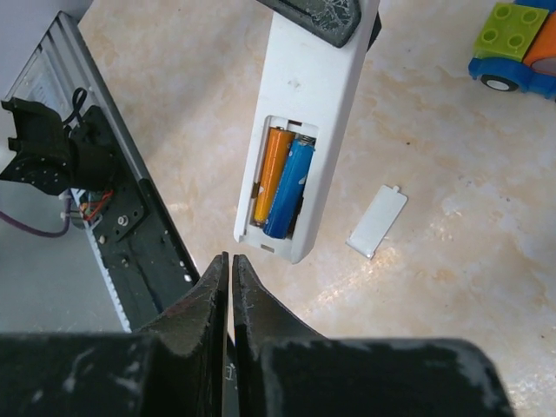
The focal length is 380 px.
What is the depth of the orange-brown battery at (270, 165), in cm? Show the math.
Real size ≈ 4.2 cm
Endpoints: (253, 218), (283, 130)
Size in pixels = √((283 − 253)² + (218 − 130)²) = 93 px
Depth = focal length × real size ÷ size in pixels = 380 × 4.2 ÷ 93 = 17.2 cm
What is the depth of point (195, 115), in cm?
44.3
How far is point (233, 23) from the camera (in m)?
0.422
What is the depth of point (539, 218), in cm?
26.2
